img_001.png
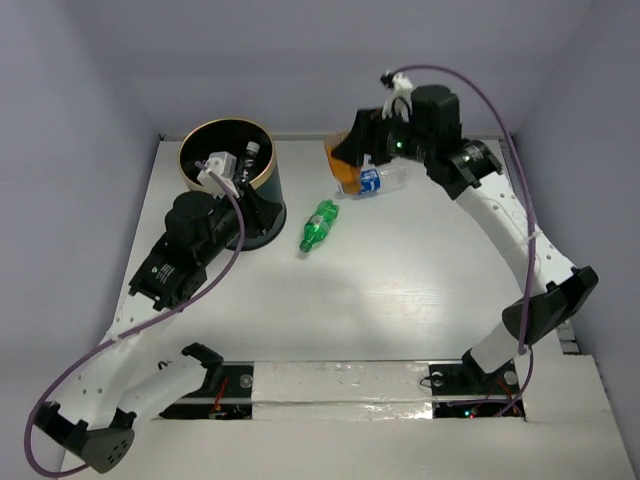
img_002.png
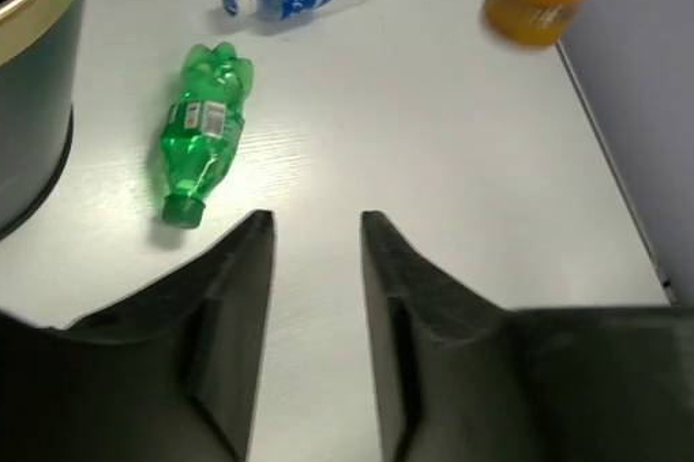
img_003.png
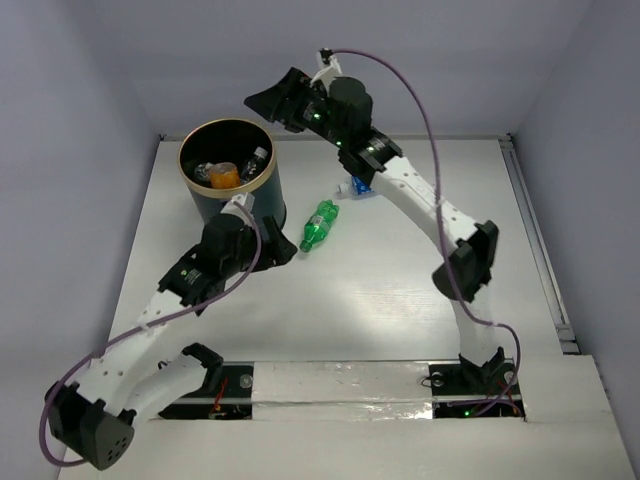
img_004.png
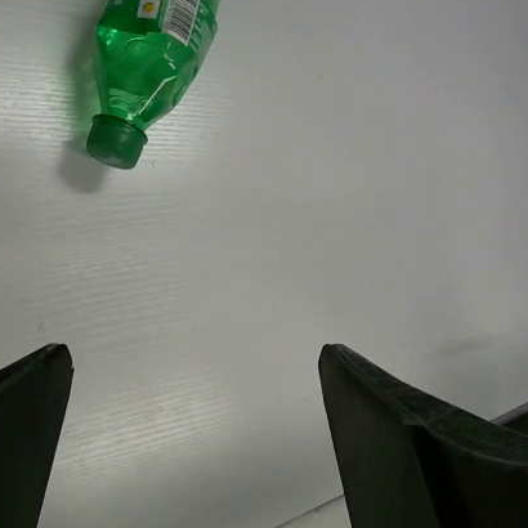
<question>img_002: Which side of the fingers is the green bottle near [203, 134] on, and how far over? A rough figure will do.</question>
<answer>10 cm left</answer>
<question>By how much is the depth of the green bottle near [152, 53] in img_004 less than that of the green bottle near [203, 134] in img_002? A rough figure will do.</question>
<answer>15 cm</answer>
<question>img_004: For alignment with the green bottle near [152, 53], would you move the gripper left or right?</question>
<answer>left</answer>
